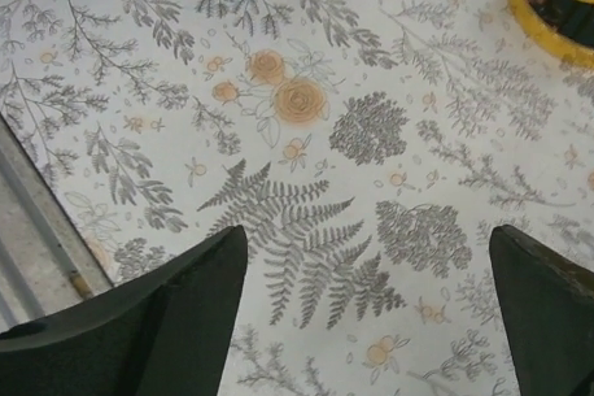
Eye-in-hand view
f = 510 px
Relative to the gripper, the patterned cloth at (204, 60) is on the left.
